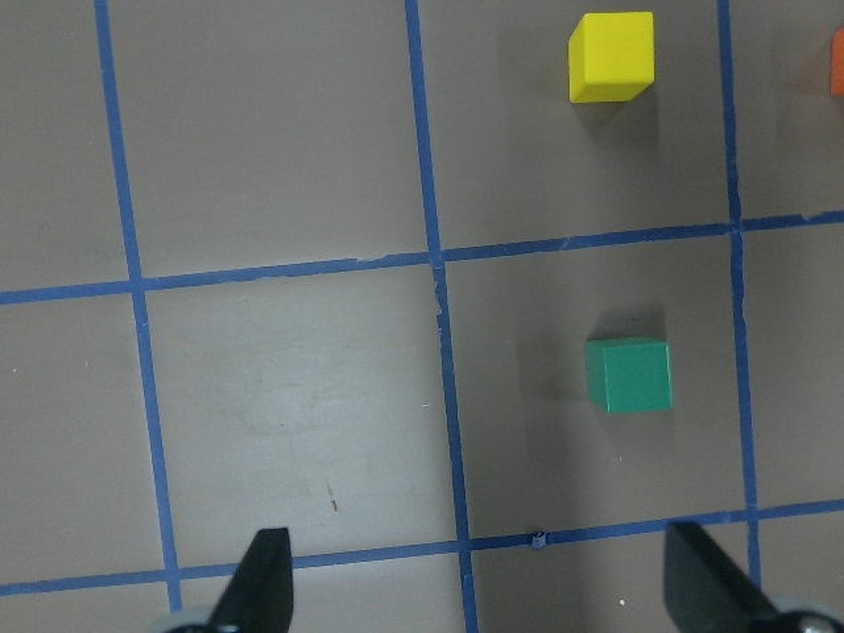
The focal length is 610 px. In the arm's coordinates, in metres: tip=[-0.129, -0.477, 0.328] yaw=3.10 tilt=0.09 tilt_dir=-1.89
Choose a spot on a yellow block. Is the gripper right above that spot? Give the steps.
Yellow block: pixel (611, 57)
Where the gripper would land: (434, 381)
Offset right in the image ≈ 0.126 m
Offset up in the image ≈ 0.232 m
Image right, in the arm's axes = (cos(yaw), sin(yaw)) = (cos(3.10), sin(3.10)) = (-0.999, 0.042)
Image up, in the arm's axes = (-sin(yaw), cos(yaw)) = (-0.042, -0.999)
Move = offset right × image right + offset up × image up = 0.126 × (-0.999, 0.042) + 0.232 × (-0.042, -0.999) = (-0.136, -0.226) m
New position = tip + move = (-0.129, -0.477) + (-0.136, -0.226) = (-0.265, -0.703) m
Distance to move = √((-0.136)² + (-0.226)²) = 0.264 m
Lined up (within 0.02 m)? 0.264 ≥ 0.02, so no
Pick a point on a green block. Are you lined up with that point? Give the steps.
Green block: pixel (631, 376)
Where the gripper would land: (434, 381)
Offset right in the image ≈ 0.142 m
Offset up in the image ≈ 0.007 m
Image right, in the arm's axes = (cos(yaw), sin(yaw)) = (cos(3.10), sin(3.10)) = (-0.999, 0.042)
Image up, in the arm's axes = (-sin(yaw), cos(yaw)) = (-0.042, -0.999)
Move = offset right × image right + offset up × image up = 0.142 × (-0.999, 0.042) + 0.007 × (-0.042, -0.999) = (-0.142, -0.001) m
New position = tip + move = (-0.129, -0.477) + (-0.142, -0.001) = (-0.271, -0.478) m
Distance to move = √((-0.142)² + (-0.001)²) = 0.142 m
Lined up (within 0.02 m)? 0.142 ≥ 0.02, so no
